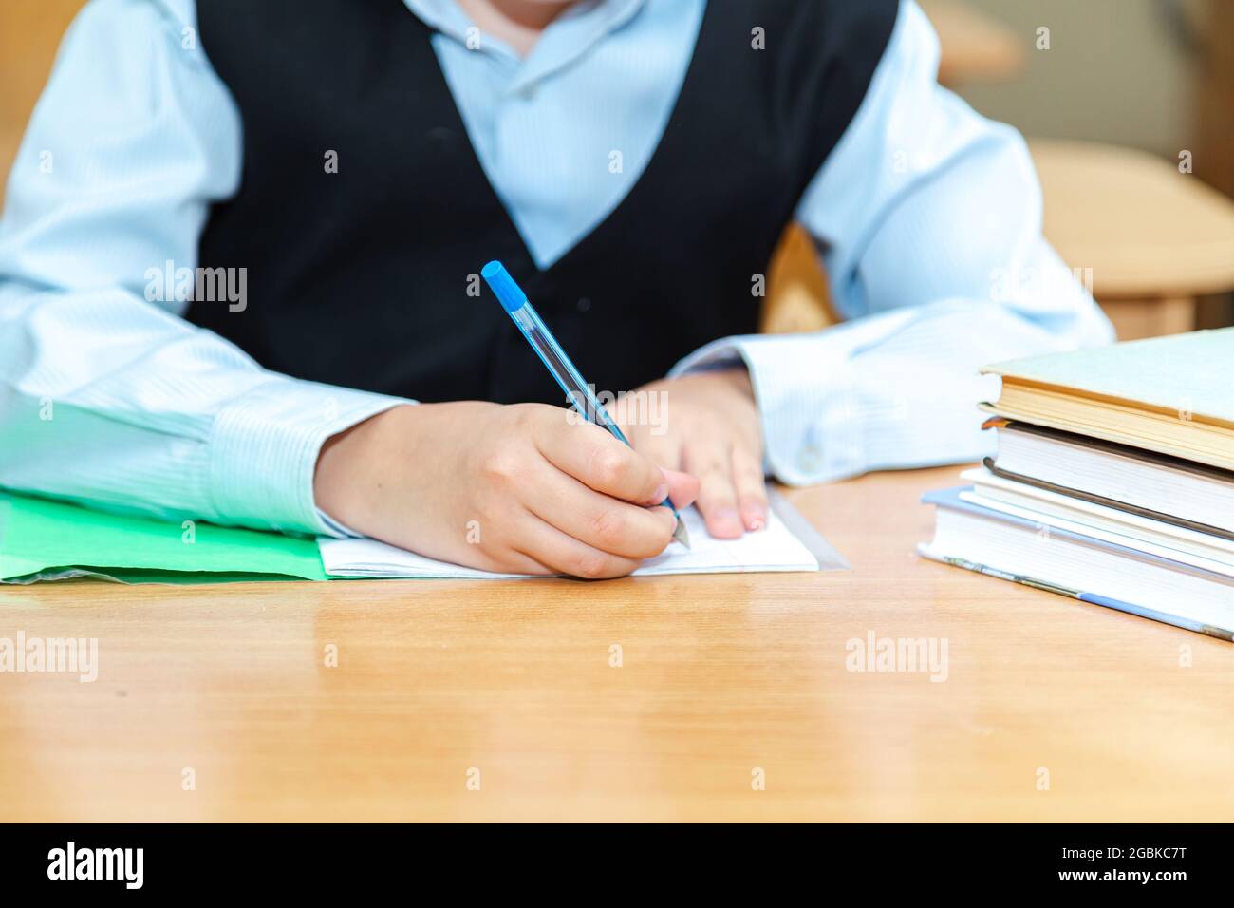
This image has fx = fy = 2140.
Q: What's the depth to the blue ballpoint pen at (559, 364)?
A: The blue ballpoint pen at (559, 364) sits about 0.777 m away.
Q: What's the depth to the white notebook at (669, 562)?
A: The white notebook at (669, 562) sits about 0.789 m away.
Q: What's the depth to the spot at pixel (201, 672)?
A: The spot at pixel (201, 672) sits about 0.686 m away.
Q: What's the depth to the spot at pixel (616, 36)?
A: The spot at pixel (616, 36) sits about 1.035 m away.
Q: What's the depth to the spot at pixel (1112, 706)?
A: The spot at pixel (1112, 706) sits about 0.669 m away.
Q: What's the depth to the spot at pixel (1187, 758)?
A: The spot at pixel (1187, 758) sits about 0.638 m away.
